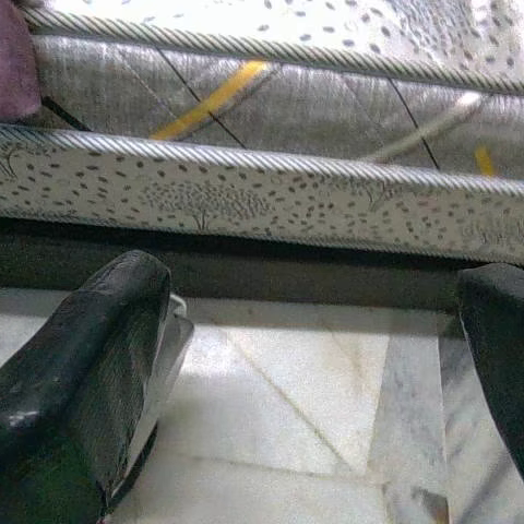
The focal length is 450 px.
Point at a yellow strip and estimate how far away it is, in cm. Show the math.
Position in the image: (249, 71)
Opposite edges: (162, 139), (264, 62)
Span in the image = √((264 - 162)² + (139 - 62)²) = 128 px
Real span ≈ 8.4 cm
Depth = focal length × real span / span in the image = 450 × 8.4 / 128 = 29.5 cm
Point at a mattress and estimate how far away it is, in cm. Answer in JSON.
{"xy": [440, 128], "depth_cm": 30.3}
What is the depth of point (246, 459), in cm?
57.1
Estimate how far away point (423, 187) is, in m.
0.340
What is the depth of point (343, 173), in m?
0.325
